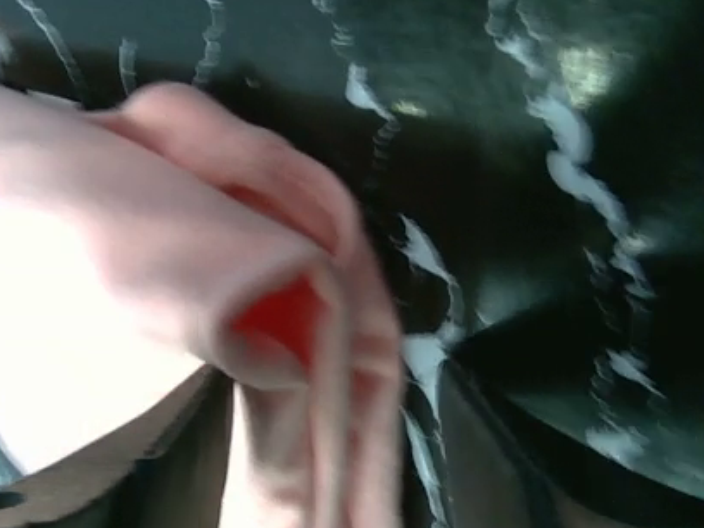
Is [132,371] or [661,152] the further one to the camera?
[132,371]

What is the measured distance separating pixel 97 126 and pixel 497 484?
122 mm

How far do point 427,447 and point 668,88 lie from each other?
10.1cm

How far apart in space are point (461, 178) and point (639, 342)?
0.043 meters

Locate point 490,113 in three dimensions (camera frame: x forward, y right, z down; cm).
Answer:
(11.8, 2.4, -2.6)

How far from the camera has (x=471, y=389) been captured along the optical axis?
122 millimetres

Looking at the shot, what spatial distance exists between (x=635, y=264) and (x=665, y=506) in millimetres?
52

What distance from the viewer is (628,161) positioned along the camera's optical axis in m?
0.106

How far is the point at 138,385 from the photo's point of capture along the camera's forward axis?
0.614 ft

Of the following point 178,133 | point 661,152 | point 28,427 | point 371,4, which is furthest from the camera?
point 28,427

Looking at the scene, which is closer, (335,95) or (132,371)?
(335,95)

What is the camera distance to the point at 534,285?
0.127 m

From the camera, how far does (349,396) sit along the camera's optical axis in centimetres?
14.7

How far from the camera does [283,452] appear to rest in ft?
0.474

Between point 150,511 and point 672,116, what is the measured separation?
90 mm

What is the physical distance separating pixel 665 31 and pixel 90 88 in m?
0.154

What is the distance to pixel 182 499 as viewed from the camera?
0.310ft

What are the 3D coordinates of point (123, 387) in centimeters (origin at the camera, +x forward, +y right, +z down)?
(19.4, -6.6, 3.6)

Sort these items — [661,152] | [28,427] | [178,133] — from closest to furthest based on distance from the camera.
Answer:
[661,152] → [178,133] → [28,427]

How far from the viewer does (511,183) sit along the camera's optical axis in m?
0.121

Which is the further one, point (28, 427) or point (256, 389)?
point (28, 427)

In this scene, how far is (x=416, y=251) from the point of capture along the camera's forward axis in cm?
14.1

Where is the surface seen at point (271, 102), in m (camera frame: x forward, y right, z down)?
(0.150, -0.018, -0.035)
